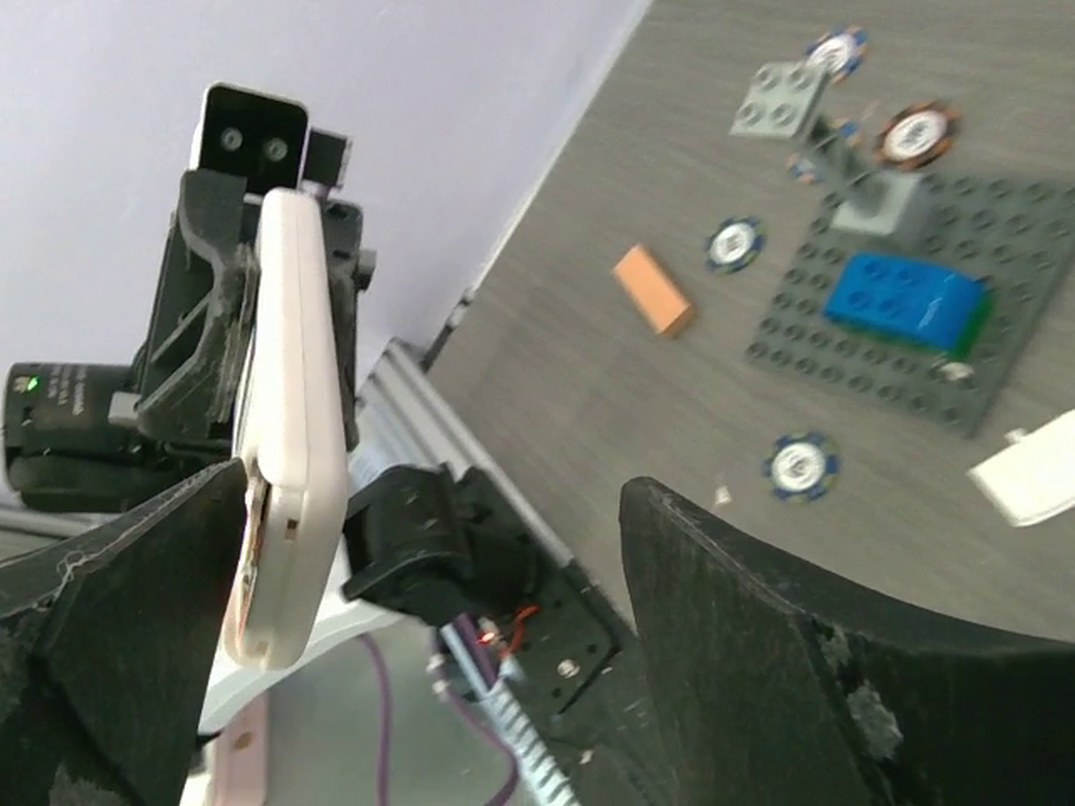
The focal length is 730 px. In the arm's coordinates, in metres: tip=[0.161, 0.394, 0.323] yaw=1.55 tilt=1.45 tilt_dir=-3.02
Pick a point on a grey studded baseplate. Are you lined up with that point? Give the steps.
Grey studded baseplate: pixel (1012, 222)
Spot straight below the gripper: (429, 487)
Gap right in the picture ~ 0.084 m
Gap up in the picture ~ 0.189 m
Picture right, in the arm's axes = (cos(yaw), sin(yaw)) = (cos(1.55), sin(1.55)) = (0.021, 1.000)
Picture up, in the arm's axes = (-sin(yaw), cos(yaw)) = (-1.000, 0.021)
Move = gap right * picture right + gap up * picture up = 0.084 * (0.021, 1.000) + 0.189 * (-1.000, 0.021) = (-0.187, 0.088) m
Goal = tip + move = (0.161, 0.394) + (-0.187, 0.088) = (-0.026, 0.482) m
Distance to move = sqrt((-0.187)**2 + 0.088**2) = 0.207 m
Lined up (within 0.02 m)? 0.207 >= 0.02, so no
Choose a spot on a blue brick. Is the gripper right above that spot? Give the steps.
Blue brick: pixel (902, 298)
Spot straight below the gripper: (429, 487)
Gap right in the picture ~ 0.038 m
Gap up in the picture ~ 0.151 m
Picture right, in the arm's axes = (cos(yaw), sin(yaw)) = (cos(1.55), sin(1.55)) = (0.021, 1.000)
Picture up, in the arm's axes = (-sin(yaw), cos(yaw)) = (-1.000, 0.021)
Move = gap right * picture right + gap up * picture up = 0.038 * (0.021, 1.000) + 0.151 * (-1.000, 0.021) = (-0.150, 0.041) m
Goal = tip + move = (0.161, 0.394) + (-0.150, 0.041) = (0.011, 0.435) m
Distance to move = sqrt((-0.150)**2 + 0.041**2) = 0.156 m
Lined up (within 0.02 m)? 0.156 >= 0.02, so no
